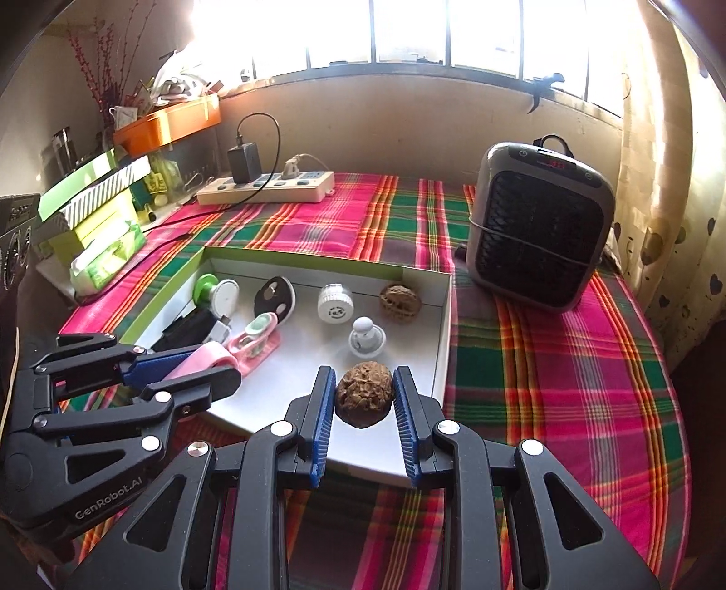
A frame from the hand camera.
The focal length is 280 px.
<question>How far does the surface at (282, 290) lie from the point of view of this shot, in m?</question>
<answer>0.211 metres</answer>
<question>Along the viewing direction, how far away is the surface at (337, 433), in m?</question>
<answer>0.155 metres</answer>
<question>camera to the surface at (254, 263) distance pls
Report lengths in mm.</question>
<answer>246 millimetres</answer>
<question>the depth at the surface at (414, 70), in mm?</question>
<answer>369 millimetres</answer>
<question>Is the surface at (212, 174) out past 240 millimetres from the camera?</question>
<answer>yep</answer>
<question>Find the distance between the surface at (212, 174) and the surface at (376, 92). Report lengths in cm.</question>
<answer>42.3 centimetres</answer>
